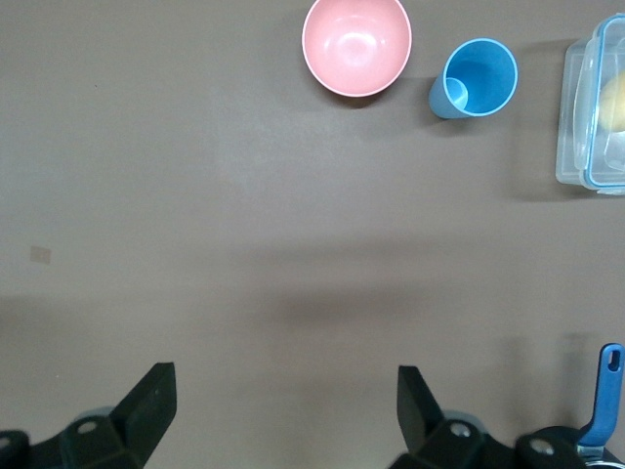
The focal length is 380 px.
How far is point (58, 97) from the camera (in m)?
0.529
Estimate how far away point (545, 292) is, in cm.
56.3
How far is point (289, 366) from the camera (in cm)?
58.2
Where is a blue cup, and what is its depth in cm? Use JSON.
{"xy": [476, 83], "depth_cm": 49.0}
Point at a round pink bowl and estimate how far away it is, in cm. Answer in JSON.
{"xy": [356, 41], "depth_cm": 50.4}
